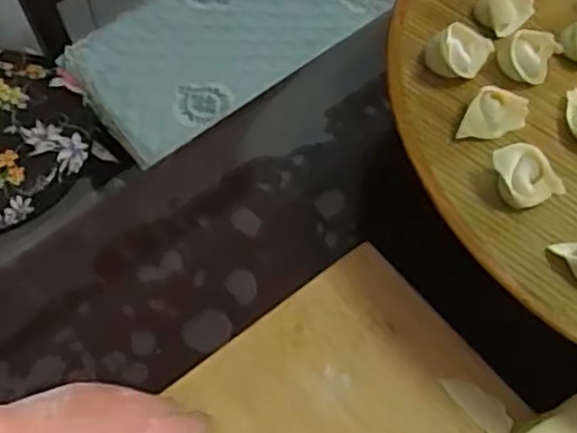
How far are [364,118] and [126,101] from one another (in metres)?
0.49

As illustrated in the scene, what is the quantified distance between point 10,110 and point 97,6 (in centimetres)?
22.7

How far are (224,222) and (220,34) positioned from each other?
0.61m

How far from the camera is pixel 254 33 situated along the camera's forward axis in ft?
3.58

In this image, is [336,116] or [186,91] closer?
[336,116]

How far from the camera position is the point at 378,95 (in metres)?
0.63

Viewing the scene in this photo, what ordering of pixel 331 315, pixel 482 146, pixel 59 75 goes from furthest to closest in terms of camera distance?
pixel 59 75
pixel 331 315
pixel 482 146

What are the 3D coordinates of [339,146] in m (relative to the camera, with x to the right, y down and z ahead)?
(0.043, -0.059, 0.606)

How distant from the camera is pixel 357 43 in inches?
26.40

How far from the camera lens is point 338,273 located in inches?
20.45

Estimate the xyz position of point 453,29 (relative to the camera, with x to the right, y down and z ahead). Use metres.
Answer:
(0.110, -0.124, 0.469)

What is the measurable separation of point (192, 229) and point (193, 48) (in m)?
0.59

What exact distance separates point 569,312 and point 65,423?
10.80 inches

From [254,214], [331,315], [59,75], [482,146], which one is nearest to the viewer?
[482,146]

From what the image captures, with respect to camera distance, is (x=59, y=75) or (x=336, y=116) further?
(x=59, y=75)

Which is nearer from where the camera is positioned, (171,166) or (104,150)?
(171,166)

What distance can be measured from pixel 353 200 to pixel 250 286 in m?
0.11

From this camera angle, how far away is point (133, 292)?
0.54m

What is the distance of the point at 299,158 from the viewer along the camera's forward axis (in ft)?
1.96

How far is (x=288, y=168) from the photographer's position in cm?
59.2

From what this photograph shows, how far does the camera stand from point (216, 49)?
107.8 cm

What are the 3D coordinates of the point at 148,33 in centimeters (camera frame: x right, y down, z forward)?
(-21.5, -28.1, 110.5)

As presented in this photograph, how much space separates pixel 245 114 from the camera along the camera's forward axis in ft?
2.05
